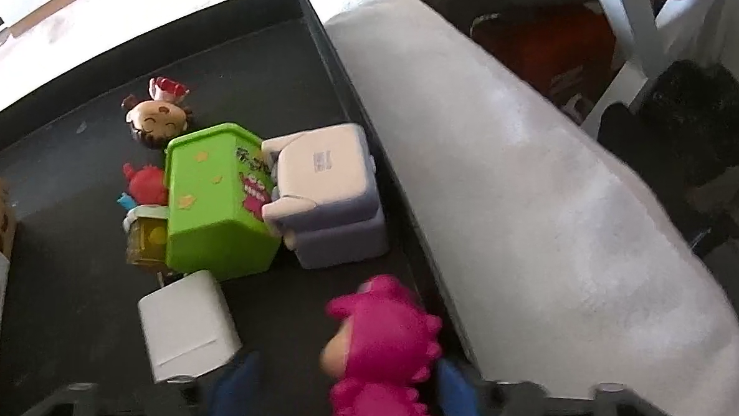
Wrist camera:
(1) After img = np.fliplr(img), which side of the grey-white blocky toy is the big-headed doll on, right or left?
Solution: Right.
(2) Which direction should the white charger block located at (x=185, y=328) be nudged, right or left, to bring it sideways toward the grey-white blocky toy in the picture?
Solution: Right.
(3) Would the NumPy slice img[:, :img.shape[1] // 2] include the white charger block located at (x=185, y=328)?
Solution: Yes.
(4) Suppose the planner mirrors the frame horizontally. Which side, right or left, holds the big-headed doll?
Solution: Right.
